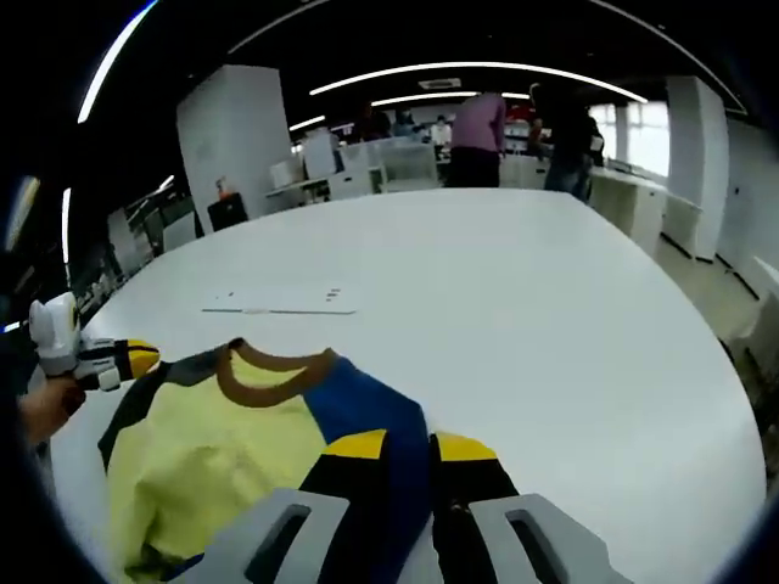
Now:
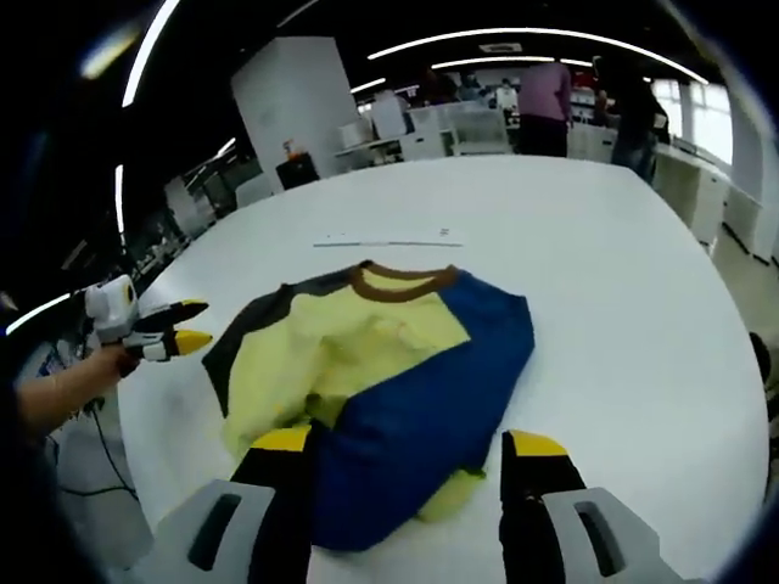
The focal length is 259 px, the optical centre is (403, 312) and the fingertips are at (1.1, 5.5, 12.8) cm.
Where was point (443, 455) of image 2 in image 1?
out of view
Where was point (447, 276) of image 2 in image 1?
[320, 367]
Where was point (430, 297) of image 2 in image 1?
[294, 402]
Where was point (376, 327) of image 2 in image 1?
[209, 464]
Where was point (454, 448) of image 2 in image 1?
out of view
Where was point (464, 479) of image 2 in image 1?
out of view
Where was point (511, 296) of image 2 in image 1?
[403, 398]
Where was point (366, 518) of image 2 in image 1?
out of view
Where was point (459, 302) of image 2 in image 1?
[328, 410]
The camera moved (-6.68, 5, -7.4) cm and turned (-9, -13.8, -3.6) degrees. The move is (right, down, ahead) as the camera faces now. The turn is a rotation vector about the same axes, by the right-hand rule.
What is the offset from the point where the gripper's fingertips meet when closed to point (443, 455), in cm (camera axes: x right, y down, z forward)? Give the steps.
Same point in image 1: out of view, so can't triangulate
Depth by eye ≈ 14.0 cm
Right of the camera ≈ 2.5 cm
Down from the camera ≈ 8.8 cm
From the fingertips = (right, down, depth) - fingertips = (2.5, 8.8, 14.0) - (1.1, 5.5, 12.8) = (1.4, 3.3, 1.2) cm
If I closed now, would that point be between the fingertips? no
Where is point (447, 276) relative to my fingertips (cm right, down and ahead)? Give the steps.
Same point in image 1: (320, 367)
Lens distortion: small
With the camera's turn undone = (320, 367) rotated by (9, 13.8, 3.6) degrees = (384, 321)
Parallax in x = 384 - 447 = -63 px
Pixels from centre = 384 - 403 = -19 px
Depth = (focal length × move right - pixels from centre × move ahead) / parallax = (259 × (-6.68) - (-19) × (-7.4)) / (-63) = (-1730.12 - 140.6) / (-63) = -1870.72 / (-63) = 29.7 cm
Right of the camera = (x - centre x) × depth / focal length = (447 - 403) × 29.7 / 259 = 5.0 cm
Down from the camera = (y - centre y) × depth / focal length = (276 - 312) × 29.7 / 259 = -4.1 cm
From the fingertips = (right, down, depth) - fingertips = (5.0, -4.1, 29.7) - (1.1, 5.5, 12.8) = (3.9, -9.6, 16.9) cm
If I closed now, would that point be between the fingertips? no
